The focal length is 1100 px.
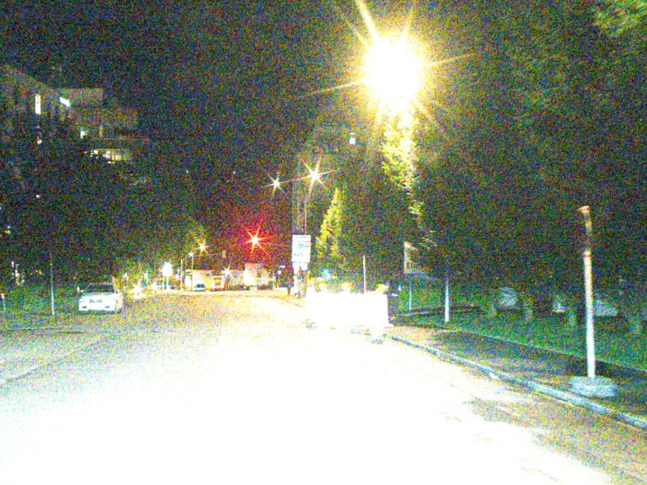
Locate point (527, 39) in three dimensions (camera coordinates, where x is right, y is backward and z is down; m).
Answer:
(3.87, -21.43, -3.69)

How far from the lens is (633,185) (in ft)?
57.4

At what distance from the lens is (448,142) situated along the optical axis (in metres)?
28.7

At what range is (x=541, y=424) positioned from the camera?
12203 millimetres

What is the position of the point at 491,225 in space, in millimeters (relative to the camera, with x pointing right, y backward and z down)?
(4395, -29305, -410)

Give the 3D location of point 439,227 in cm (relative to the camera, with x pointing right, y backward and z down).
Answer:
(344, -3329, -43)

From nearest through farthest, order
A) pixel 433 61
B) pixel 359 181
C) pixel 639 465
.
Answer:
pixel 639 465, pixel 433 61, pixel 359 181

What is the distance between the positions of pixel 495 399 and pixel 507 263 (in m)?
14.9

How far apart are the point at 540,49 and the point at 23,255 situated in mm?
36736

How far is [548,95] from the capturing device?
67.2 ft

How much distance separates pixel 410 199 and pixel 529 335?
11.5 m

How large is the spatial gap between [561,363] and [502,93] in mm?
6482

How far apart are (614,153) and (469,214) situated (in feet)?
38.6

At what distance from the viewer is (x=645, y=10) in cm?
1650

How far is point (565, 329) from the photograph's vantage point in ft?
93.8

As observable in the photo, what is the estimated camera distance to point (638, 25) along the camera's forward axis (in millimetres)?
16309

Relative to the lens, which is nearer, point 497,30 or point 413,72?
point 497,30

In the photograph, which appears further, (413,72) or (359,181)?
(359,181)

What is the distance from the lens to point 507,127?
23997mm

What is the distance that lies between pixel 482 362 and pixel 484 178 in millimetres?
4988

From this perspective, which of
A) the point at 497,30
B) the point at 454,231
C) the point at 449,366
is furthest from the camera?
the point at 454,231

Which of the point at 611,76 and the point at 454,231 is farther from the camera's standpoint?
the point at 454,231

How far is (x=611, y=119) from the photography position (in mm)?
19376
